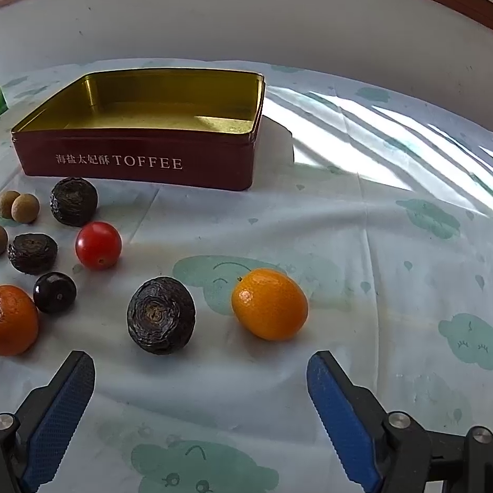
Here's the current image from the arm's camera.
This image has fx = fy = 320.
Prompt: Is the strip of image to the left of the dark fruit @ 160,311 narrower than the strip to its right?
Response: yes

Prompt: From the camera's viewpoint, should the dark fruit @ 160,311 be moved right or left to close the sideways gap to the small orange @ 271,306?
Response: right

